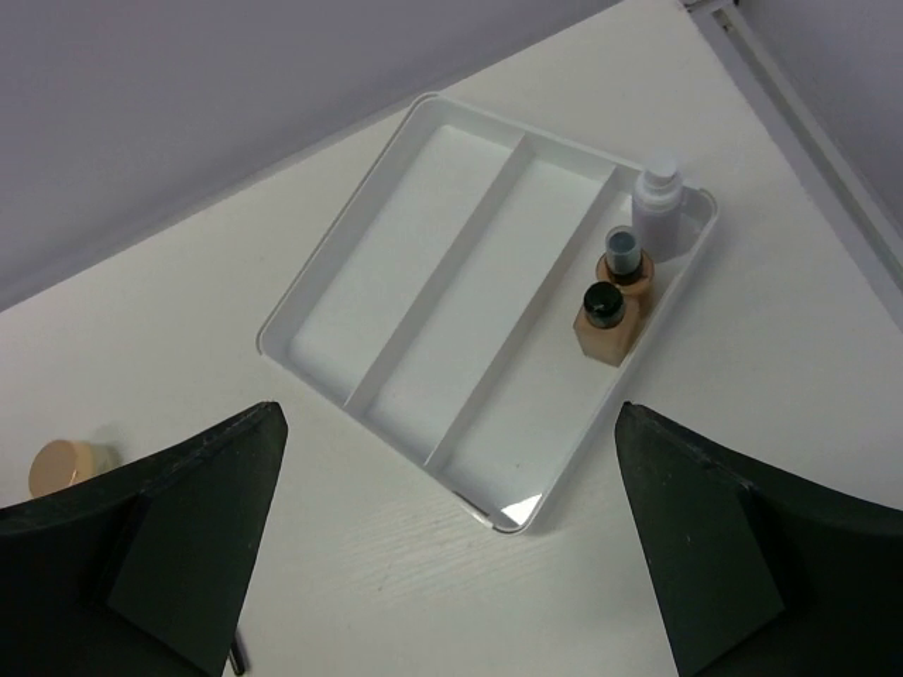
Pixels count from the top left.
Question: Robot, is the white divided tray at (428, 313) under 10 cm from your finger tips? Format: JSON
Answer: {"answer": false}

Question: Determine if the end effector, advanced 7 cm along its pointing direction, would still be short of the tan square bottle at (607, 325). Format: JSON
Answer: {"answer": true}

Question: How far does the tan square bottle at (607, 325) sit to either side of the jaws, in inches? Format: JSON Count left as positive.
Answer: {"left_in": -3.7}

